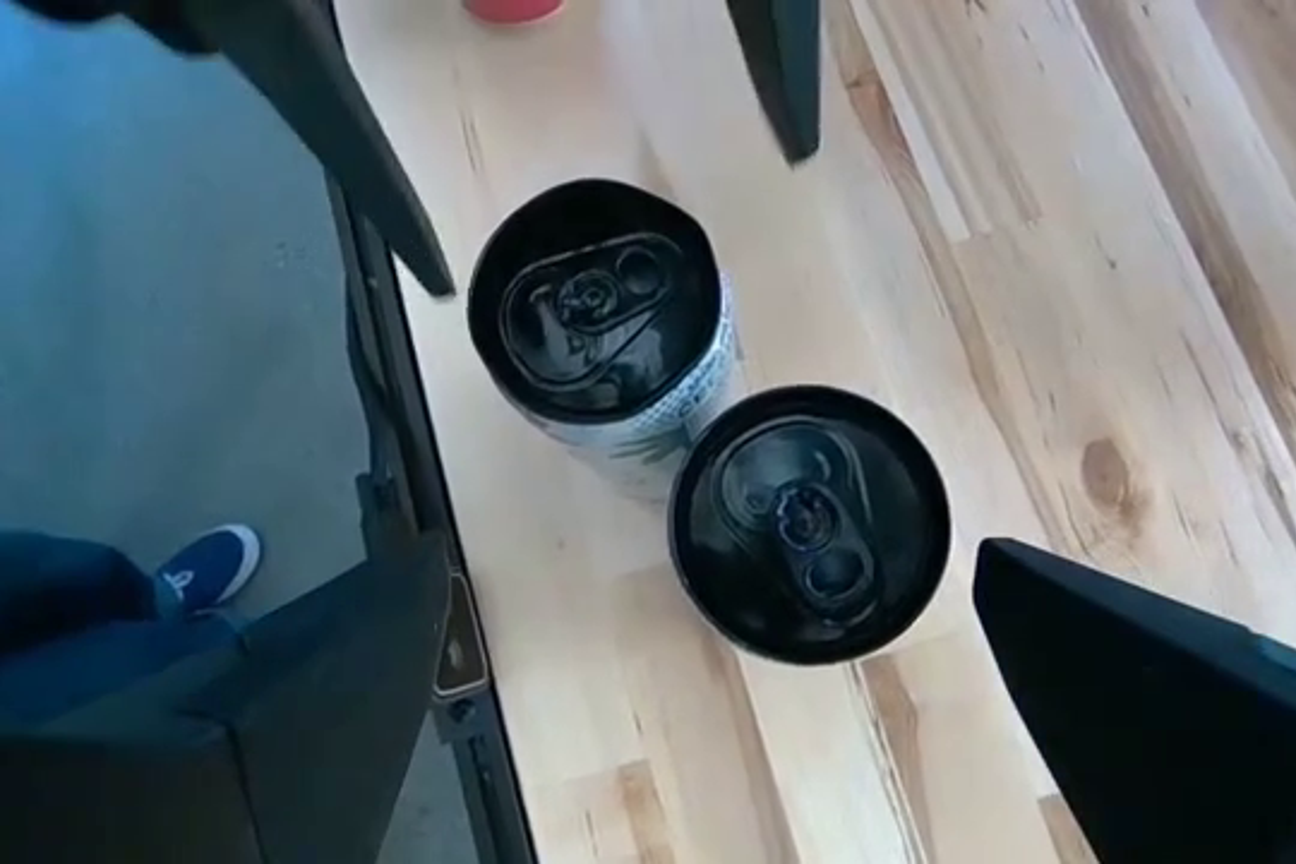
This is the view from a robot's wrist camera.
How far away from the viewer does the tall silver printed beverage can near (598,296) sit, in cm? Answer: Roughly 16.4 cm from the viewpoint.
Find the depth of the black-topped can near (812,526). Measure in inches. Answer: Roughly 6.0 in.
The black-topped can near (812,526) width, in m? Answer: It measures about 0.053 m.
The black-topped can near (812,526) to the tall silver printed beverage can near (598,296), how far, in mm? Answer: approx 65 mm
